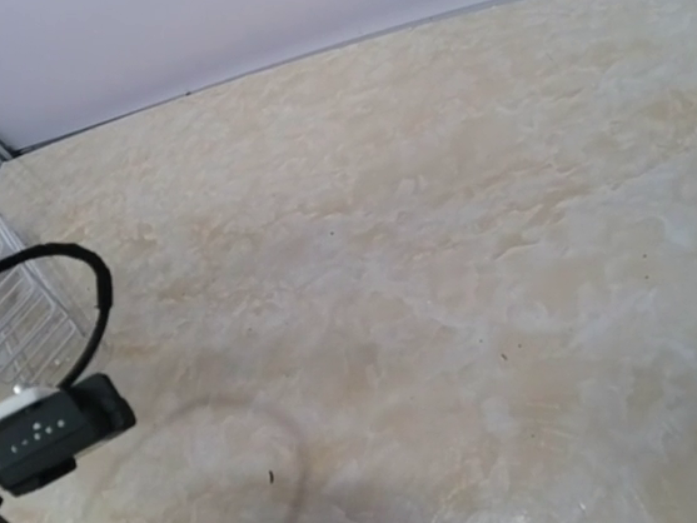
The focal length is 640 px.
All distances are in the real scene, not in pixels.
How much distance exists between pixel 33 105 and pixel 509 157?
2.346 feet

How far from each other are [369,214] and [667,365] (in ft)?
0.73

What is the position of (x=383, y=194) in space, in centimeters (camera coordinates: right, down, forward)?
(2.4, -4.7, 44.3)

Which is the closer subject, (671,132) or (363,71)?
(671,132)

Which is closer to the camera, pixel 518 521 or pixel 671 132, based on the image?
pixel 518 521

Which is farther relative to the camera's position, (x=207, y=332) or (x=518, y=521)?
(x=207, y=332)

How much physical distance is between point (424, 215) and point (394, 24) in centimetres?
27.1

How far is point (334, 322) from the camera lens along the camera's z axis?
394 millimetres

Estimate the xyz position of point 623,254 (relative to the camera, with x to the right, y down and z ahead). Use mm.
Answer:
(148, -4, 327)

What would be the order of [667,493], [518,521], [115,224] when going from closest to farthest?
[667,493]
[518,521]
[115,224]

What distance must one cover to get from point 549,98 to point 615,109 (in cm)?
4.9

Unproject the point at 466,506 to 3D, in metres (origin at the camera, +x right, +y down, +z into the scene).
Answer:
(0.056, 0.115, 0.287)

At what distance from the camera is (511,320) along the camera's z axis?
337 mm

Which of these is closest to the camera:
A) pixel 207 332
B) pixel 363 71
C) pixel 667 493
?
pixel 667 493

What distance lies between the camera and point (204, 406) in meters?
0.40

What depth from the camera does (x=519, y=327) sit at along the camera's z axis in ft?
1.09

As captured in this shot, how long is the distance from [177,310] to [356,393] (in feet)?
0.60

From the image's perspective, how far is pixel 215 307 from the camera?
45.6 cm

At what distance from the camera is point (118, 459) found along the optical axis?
409mm

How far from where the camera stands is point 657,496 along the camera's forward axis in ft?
0.82

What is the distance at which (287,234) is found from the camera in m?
0.47

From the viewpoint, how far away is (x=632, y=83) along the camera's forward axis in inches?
15.57

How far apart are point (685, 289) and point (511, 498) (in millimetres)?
135
